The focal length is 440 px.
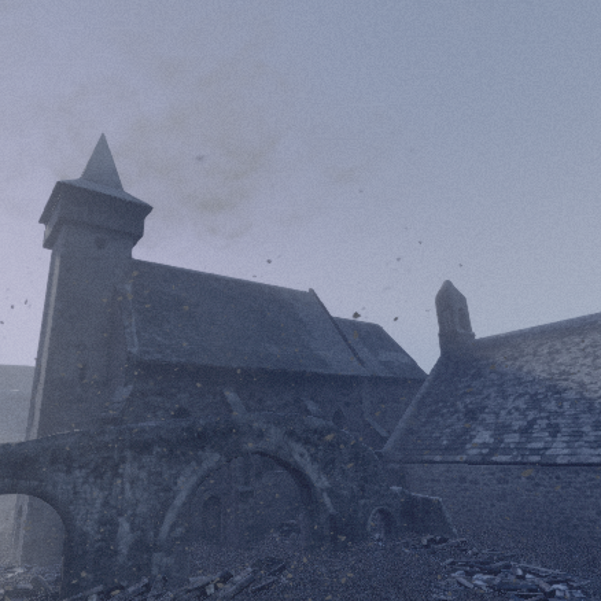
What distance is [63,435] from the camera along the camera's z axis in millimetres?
11990

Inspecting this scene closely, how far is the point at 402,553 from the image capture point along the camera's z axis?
14.4 m

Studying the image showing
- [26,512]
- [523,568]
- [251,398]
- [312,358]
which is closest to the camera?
[523,568]

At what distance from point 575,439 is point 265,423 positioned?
11.2m

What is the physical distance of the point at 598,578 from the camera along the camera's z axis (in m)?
11.1

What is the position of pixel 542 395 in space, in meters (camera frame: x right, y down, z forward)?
(10.27, 4.10, 19.03)

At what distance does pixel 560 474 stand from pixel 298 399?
36.3ft

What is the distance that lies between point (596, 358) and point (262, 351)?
1467 cm

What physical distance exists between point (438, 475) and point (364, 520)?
5024 mm

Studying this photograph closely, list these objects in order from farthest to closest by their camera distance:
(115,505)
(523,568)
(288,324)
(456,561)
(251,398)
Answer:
(288,324), (251,398), (456,561), (523,568), (115,505)

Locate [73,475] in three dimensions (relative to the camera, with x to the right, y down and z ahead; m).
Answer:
(-6.13, 4.73, 11.74)

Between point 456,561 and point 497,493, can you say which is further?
point 497,493

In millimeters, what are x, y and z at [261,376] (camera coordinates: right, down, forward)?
(-1891, 3640, 20775)

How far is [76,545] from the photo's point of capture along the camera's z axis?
11324 mm

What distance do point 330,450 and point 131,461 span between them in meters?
7.11

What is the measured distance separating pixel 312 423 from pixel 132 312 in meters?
9.21

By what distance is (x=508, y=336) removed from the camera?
2444cm

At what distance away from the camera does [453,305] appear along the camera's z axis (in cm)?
2697

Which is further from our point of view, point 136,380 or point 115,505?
point 136,380

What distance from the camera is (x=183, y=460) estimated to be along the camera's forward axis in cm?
1345

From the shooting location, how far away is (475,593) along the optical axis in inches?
425

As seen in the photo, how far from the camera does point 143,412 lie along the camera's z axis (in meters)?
17.0
